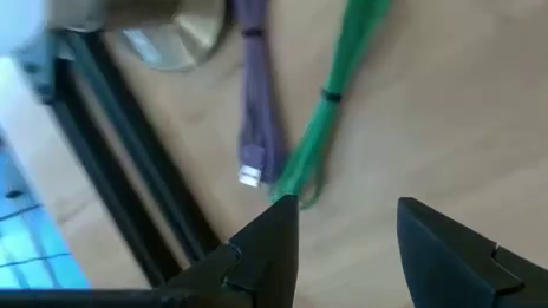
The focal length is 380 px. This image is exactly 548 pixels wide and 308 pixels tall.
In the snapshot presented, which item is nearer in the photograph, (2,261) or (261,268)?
(261,268)

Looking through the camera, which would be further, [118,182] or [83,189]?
[83,189]

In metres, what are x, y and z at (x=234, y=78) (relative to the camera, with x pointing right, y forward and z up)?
(-0.026, 0.267, 0.052)

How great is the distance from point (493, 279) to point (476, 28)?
0.17m

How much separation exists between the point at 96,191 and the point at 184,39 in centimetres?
16.6

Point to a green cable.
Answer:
(336, 70)

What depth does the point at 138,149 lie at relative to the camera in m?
0.31

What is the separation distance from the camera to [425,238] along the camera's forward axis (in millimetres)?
81

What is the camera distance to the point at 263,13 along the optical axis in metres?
0.24

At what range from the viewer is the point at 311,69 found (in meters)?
0.24

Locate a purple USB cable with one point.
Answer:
(255, 80)

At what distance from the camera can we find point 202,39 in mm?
252

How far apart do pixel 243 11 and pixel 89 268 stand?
30.1 cm

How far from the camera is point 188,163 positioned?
0.31 meters

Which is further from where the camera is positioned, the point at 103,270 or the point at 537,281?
the point at 103,270

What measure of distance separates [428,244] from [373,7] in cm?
16.2

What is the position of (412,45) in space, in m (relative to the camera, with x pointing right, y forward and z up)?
(0.077, 0.204, 0.060)

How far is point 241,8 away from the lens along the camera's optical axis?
9.42 inches

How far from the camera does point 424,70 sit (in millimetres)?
204
